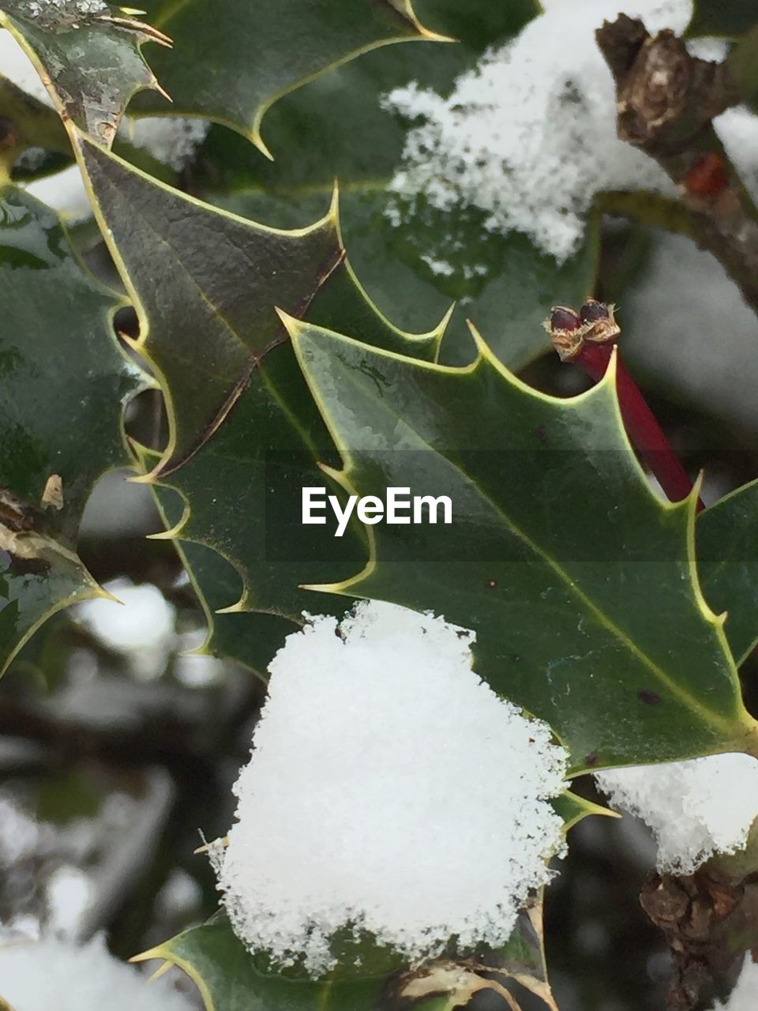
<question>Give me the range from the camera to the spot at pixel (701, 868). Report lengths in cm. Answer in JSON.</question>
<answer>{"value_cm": 12.7}</answer>
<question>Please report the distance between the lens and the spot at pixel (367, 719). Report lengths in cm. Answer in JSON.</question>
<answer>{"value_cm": 12.2}</answer>
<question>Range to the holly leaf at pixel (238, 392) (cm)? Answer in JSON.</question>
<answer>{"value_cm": 12.2}</answer>
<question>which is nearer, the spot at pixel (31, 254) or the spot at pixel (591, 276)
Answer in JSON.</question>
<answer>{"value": "spot at pixel (31, 254)"}</answer>
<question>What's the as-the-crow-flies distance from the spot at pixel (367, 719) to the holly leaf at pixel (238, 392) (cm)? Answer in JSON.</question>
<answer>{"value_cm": 2.9}</answer>
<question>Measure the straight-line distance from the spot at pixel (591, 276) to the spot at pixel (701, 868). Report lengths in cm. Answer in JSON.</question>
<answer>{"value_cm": 6.1}</answer>
